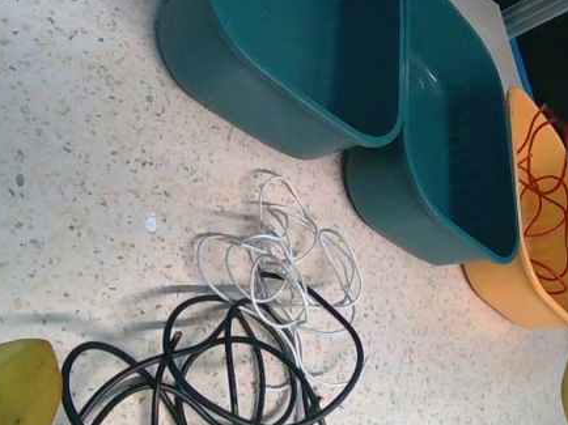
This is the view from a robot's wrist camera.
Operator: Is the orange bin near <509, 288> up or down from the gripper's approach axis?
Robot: down
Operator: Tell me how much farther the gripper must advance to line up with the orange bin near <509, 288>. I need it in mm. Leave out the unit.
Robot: 288
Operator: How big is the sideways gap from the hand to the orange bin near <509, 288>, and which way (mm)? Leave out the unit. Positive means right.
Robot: +174
